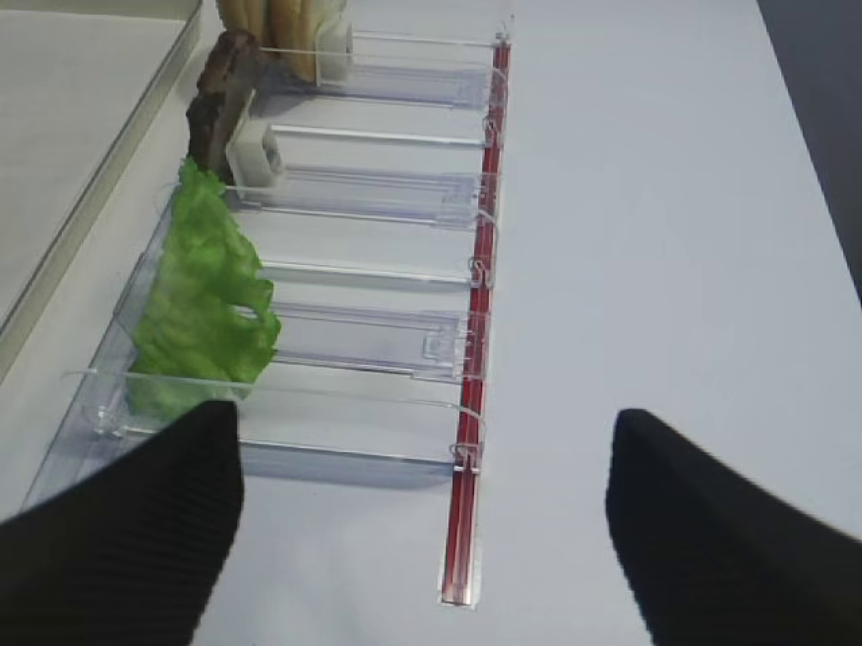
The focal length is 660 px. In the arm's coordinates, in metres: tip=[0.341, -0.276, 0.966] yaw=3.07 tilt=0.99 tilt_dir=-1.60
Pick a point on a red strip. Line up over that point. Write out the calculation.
Red strip: at (463, 497)
Where the gripper would land: (459, 614)
Offset right in the image ≈ 0.003 m
Offset up in the image ≈ 0.047 m
Image right, in the arm's axes = (cos(yaw), sin(yaw)) = (cos(3.07), sin(3.07)) = (-0.997, 0.072)
Image up, in the arm's axes = (-sin(yaw), cos(yaw)) = (-0.072, -0.997)
Move = offset right · image right + offset up · image up = 0.003 · (-0.997, 0.072) + 0.047 · (-0.072, -0.997) = (-0.006, -0.047) m
Goal = tip + move = (0.341, -0.276) + (-0.006, -0.047) = (0.335, -0.323) m
Distance to move = √((-0.006)² + (-0.047)²) = 0.047 m
Lined up before the move (within 0.02 m)? 0.047 ≥ 0.02, so no
